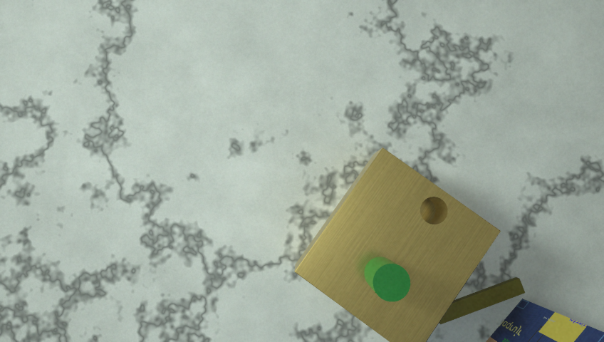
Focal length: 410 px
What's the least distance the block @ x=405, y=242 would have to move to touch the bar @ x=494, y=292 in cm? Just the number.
0.5
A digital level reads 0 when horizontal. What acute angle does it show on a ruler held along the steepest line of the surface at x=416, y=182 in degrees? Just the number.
0
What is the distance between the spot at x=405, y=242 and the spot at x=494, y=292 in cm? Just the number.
8.5
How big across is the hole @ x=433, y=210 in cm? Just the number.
1.8
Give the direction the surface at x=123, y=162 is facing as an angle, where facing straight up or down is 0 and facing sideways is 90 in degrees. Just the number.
0
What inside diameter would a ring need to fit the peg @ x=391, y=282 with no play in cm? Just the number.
2.1
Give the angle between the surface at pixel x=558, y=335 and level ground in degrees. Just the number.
90
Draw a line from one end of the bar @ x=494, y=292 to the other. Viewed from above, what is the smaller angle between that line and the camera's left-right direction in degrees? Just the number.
20
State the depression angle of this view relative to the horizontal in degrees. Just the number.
85
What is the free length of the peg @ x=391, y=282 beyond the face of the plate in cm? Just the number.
3.3
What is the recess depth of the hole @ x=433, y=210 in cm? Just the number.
2.5
